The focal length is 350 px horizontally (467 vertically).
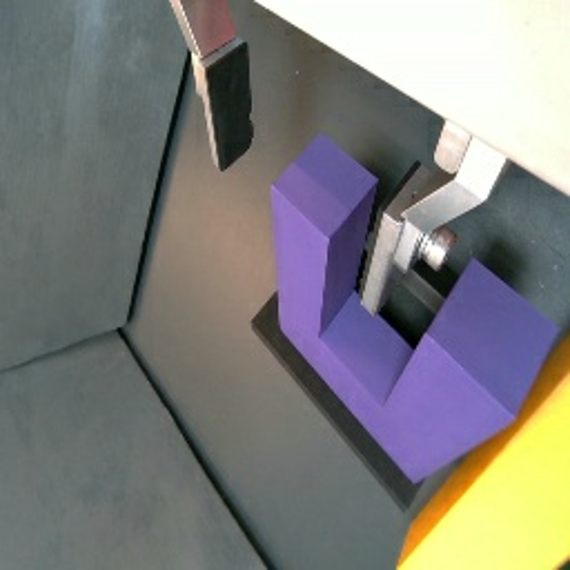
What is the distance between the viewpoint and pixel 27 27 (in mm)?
255

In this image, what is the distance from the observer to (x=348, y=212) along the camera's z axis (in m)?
0.129

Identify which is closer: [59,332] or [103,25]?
[103,25]

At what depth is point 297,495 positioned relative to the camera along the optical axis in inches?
10.60

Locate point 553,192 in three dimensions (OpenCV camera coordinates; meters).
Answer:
(0.128, -0.032, 0.161)

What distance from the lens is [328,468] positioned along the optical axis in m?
0.250

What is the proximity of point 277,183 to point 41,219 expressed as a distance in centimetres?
27.7

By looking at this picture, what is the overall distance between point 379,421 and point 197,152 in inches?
8.31

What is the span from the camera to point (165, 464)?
324 millimetres

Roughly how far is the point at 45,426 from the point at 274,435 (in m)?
0.246

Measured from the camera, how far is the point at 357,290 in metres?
0.209

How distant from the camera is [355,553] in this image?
24.5 cm

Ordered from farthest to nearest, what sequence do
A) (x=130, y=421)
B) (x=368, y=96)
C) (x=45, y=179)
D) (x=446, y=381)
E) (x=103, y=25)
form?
1. (x=130, y=421)
2. (x=45, y=179)
3. (x=103, y=25)
4. (x=368, y=96)
5. (x=446, y=381)

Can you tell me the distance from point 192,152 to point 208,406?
168mm

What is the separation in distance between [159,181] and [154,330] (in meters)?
0.111

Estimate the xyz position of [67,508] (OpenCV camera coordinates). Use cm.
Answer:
(-19.5, 15.6, 31.8)

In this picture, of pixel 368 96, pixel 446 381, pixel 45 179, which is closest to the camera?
pixel 446 381

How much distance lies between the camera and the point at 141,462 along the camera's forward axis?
32.7 centimetres

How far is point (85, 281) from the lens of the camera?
33.9 centimetres

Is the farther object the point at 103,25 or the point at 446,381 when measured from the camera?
the point at 103,25

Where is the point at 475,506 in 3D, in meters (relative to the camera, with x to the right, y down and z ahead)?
(0.092, 0.078, 0.161)

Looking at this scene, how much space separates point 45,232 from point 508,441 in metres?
0.367

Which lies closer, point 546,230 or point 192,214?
point 546,230
